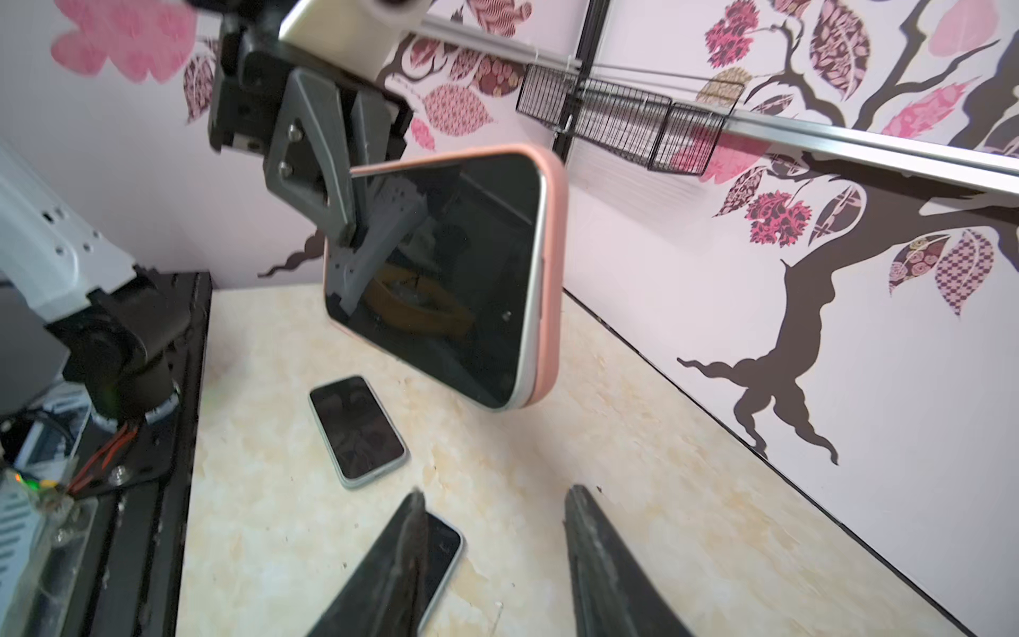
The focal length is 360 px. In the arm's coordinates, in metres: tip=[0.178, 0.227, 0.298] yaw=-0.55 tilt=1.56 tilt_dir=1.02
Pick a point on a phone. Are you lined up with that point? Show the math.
Phone: at (451, 275)
Spot straight below the gripper: below the image
Offset right in the image ≈ -0.026 m
Offset up in the image ≈ 0.050 m
Image right, in the arm's axes = (cos(yaw), sin(yaw)) = (cos(-0.55), sin(-0.55)) = (0.853, -0.523)
Image up, in the arm's axes = (-sin(yaw), cos(yaw)) = (0.523, 0.853)
Move = offset right × image right + offset up × image up = -0.026 × (0.853, -0.523) + 0.050 × (0.523, 0.853) = (0.004, 0.056) m
New position = tip + move = (0.178, 0.227) + (0.004, 0.056) = (0.182, 0.283) m
Length of the move = √(0.004² + 0.056²) = 0.056 m
Lined up (within 0.02 m)? 0.056 ≥ 0.02, so no
